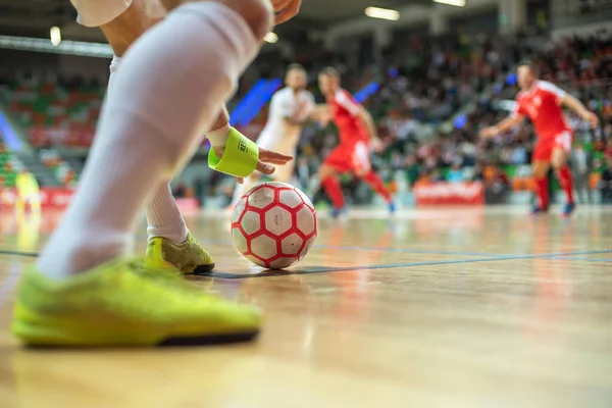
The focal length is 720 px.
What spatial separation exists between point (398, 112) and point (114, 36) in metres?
16.4

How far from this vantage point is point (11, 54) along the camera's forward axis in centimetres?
2308

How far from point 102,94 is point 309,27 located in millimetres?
6799

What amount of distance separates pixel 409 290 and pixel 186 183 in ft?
64.2

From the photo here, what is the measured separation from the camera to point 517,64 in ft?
51.6

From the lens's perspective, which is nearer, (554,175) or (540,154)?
(540,154)

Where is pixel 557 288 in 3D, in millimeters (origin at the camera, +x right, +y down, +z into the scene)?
(511, 171, 1472)

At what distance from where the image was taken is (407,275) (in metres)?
1.74

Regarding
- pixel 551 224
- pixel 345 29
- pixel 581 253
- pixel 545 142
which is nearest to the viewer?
pixel 581 253

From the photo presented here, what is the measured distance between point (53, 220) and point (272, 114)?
8.02 feet

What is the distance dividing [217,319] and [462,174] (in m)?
13.3

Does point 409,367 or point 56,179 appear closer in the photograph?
point 409,367

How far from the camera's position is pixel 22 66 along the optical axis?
75.7 ft

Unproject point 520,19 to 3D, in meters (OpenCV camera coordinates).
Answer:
(5.32, -4.56, 17.95)

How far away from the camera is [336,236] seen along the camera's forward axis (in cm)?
400

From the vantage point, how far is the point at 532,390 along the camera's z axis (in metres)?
0.67

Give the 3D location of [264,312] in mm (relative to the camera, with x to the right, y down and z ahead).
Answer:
(-66, 175, 1166)

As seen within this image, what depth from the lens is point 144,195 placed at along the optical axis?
906 mm

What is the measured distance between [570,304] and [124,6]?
104cm

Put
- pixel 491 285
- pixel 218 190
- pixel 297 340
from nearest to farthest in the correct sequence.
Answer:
pixel 297 340 < pixel 491 285 < pixel 218 190

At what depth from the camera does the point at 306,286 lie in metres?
1.55

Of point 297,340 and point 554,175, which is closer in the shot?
point 297,340

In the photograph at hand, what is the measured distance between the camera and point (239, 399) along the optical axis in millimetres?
647
